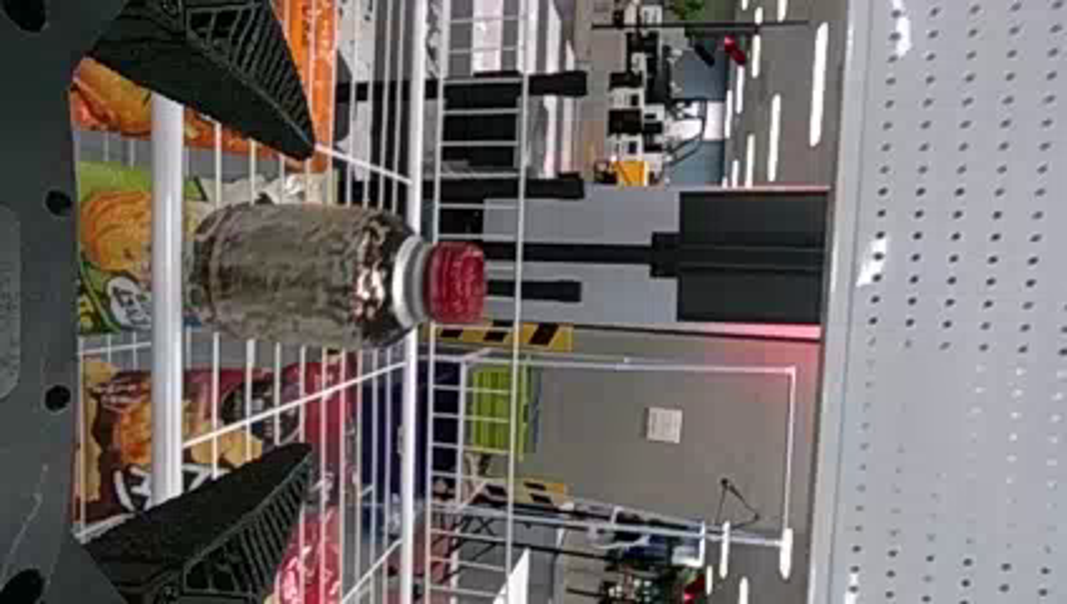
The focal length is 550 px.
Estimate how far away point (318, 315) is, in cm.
22.6
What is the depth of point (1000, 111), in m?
0.381
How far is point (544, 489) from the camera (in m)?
2.129
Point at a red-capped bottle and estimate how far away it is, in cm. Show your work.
Position in the image: (308, 275)
Opposite edges: (187, 272), (484, 280)
Size in pixels = √((484 − 187)² + (280 − 272)²) = 297 px
Actual size ≈ 13.1 cm
Distance = focal length × actual size / size in pixels = 550 × 13.1 / 297 = 24.3 cm
